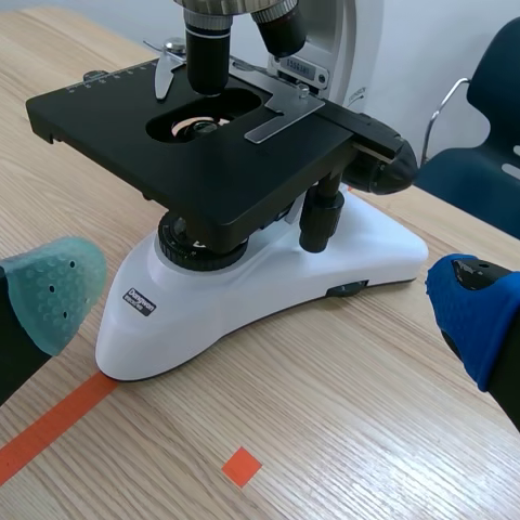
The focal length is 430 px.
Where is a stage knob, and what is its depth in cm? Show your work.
Pixel: (317, 222)
Edges: (302, 207), (339, 216)
Size in pixels = √((339 - 302)² + (216 - 207)²) = 38 px
True size ≈ 2.6 cm
Depth = focal length · true size / size in pixels = 430 · 2.6 / 38 = 29.4 cm
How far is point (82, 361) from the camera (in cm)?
31.2
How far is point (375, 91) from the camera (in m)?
1.185
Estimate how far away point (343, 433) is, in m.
0.307
